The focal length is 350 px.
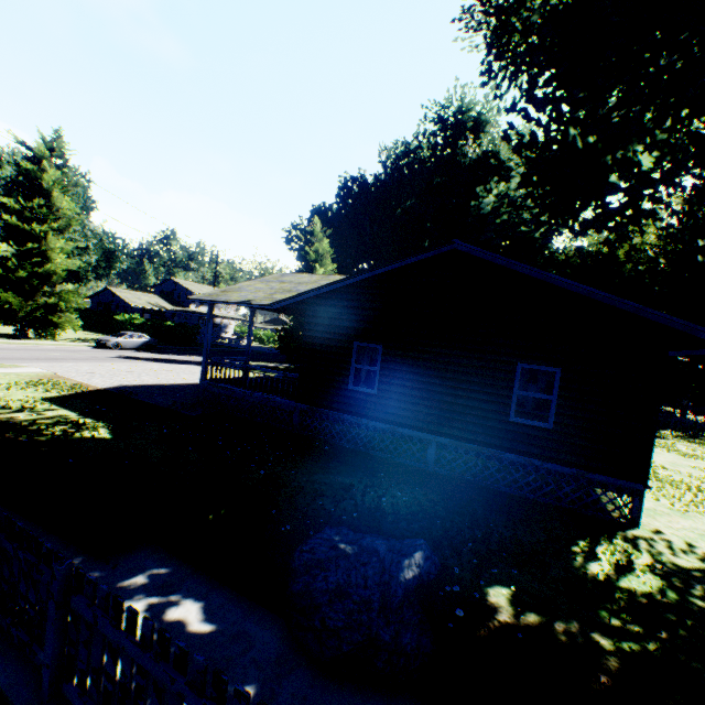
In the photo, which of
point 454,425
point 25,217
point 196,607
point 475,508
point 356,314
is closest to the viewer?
point 196,607

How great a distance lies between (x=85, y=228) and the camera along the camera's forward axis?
143ft

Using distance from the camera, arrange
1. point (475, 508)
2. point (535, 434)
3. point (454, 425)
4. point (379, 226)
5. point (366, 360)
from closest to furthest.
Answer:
point (475, 508), point (535, 434), point (454, 425), point (366, 360), point (379, 226)

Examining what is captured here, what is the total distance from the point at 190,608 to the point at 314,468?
14.3ft

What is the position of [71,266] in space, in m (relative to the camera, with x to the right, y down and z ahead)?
(-25.62, -7.87, 32.09)

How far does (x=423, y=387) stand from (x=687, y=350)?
7.33m

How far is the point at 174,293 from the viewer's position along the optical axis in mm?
61688

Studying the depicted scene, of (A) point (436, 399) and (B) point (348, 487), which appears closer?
(B) point (348, 487)

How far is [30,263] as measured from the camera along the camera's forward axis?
3042cm

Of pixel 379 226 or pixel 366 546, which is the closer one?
pixel 366 546

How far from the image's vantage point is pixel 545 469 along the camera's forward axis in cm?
931

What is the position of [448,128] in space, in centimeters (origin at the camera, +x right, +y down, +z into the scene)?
(1359, -3162, 4972)

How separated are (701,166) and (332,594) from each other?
1312cm

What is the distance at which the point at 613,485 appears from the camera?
8680 millimetres

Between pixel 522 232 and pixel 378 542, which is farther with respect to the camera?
pixel 522 232

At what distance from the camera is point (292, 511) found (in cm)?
722

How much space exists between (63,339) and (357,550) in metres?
40.2

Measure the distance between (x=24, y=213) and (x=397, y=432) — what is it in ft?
120

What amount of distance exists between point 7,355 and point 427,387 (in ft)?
84.0

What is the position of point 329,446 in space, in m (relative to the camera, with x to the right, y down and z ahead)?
(-0.75, 3.13, 11.73)

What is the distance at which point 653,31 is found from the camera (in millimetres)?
6160

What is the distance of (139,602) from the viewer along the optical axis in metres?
5.69

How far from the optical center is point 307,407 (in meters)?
12.5
